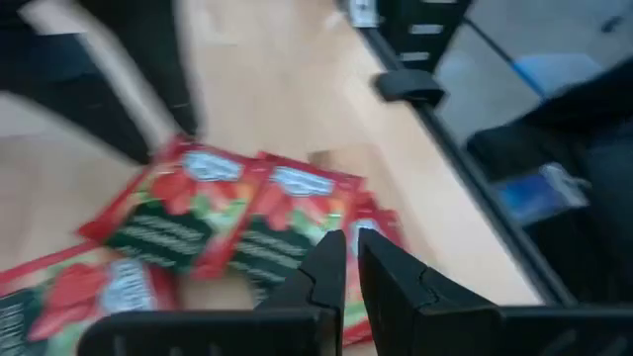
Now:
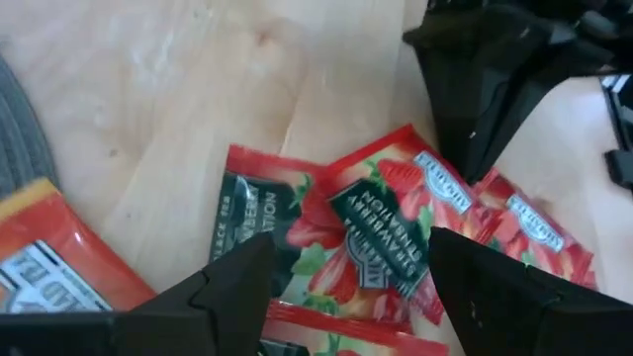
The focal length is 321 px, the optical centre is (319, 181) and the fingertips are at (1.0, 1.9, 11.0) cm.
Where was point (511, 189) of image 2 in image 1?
[277, 163]
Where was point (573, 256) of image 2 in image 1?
[348, 190]
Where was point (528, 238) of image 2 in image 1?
[295, 198]
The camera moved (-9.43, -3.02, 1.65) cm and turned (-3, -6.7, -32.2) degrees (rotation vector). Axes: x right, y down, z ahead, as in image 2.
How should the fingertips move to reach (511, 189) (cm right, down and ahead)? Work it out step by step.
In image 1: (277, 163)
Lens distortion: small
Corrected for the turn = (277, 163) rotated by (3, 6.7, 32.2) degrees = (333, 138)
Disparity in x = 333 - 511 = -178 px
Pixels from centre = 333 - 319 = 14 px
Depth = (focal length * move right - pixels from centre * move ahead) / disparity = (321 * (-9.43) - 14 * 1.65) / (-178) = (-3027.03 - 23.1) / (-178) = -3050.13 / (-178) = 17.1 cm
Right of the camera ~ 10.4 cm
Down from the camera ~ 0.4 cm
From the fingertips = (right, down, depth) - fingertips = (10.4, 0.4, 17.1) - (1.0, 1.9, 11.0) = (9.4, -1.5, 6.1) cm
Would closing now pinch that exact spot? no
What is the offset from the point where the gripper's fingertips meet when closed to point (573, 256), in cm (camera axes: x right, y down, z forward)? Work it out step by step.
In image 1: (348, 190)
Lens distortion: small
Corrected for the turn = (348, 190) rotated by (3, 6.7, 32.2) degrees = (380, 199)
Disparity in x = 380 - 573 = -193 px
Pixels from centre = 380 - 319 = 61 px
Depth = (focal length * move right - pixels from centre * move ahead) / disparity = (321 * (-9.43) - 61 * 1.65) / (-193) = (-3027.03 - 100.65) / (-193) = -3127.68 / (-193) = 16.2 cm
Right of the camera ~ 13.0 cm
Down from the camera ~ 3.8 cm
From the fingertips = (right, down, depth) - fingertips = (13.0, 3.8, 16.2) - (1.0, 1.9, 11.0) = (12.0, 1.9, 5.2) cm
Would closing now pinch that exact spot? no
